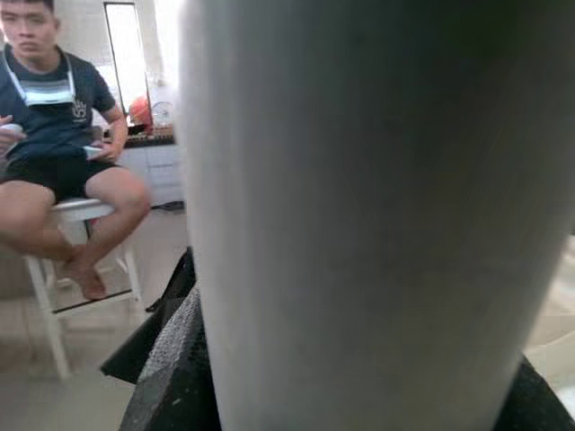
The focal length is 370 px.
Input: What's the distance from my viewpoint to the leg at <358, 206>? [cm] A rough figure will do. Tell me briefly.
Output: I'd estimate 5 centimeters.
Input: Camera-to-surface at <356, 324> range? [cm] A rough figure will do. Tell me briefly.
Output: Close to 5 centimeters.
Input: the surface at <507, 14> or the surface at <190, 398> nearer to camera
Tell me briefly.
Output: Going with the surface at <507, 14>.
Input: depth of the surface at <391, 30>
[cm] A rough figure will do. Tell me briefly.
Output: 4 centimeters, roughly.
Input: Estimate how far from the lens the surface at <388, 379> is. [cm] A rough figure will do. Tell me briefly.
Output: About 6 centimeters from the camera.
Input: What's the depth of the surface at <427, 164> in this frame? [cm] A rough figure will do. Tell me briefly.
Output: Its depth is about 4 centimeters.
